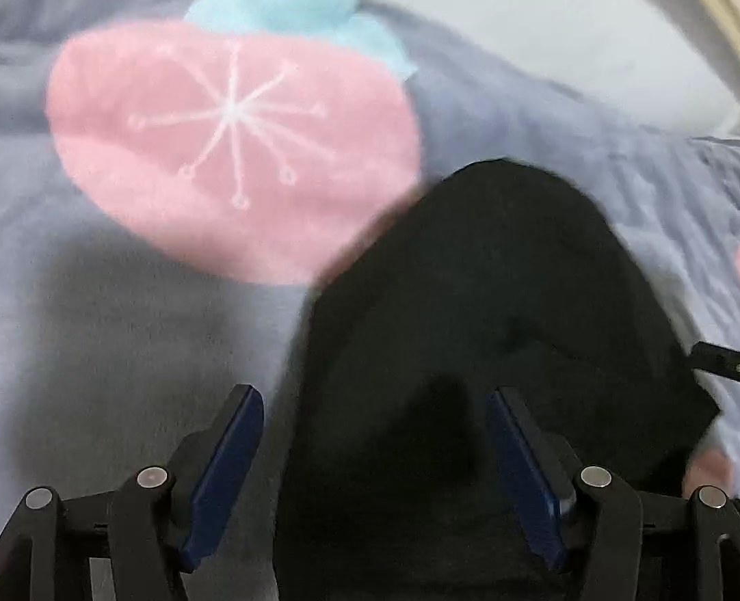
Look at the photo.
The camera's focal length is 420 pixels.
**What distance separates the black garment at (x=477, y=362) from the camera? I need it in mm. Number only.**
175

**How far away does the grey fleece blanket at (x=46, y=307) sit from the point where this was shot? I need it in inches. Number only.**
4.9

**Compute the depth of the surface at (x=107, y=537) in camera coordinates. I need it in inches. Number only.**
2.4

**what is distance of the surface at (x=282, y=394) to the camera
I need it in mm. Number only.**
162

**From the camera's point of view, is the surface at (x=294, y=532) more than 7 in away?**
nope

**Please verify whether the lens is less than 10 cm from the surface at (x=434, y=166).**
nope

